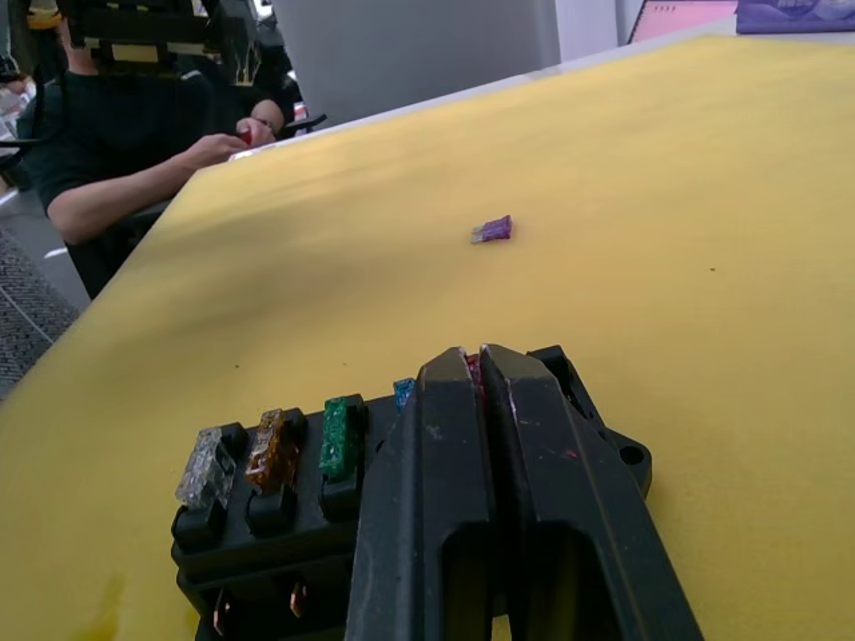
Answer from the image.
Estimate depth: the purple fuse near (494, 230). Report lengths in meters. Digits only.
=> 0.231
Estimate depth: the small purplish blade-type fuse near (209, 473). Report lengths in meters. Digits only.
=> 0.117
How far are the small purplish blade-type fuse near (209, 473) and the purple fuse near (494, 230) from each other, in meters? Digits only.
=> 0.156
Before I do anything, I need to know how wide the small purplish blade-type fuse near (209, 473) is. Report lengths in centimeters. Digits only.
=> 1.1
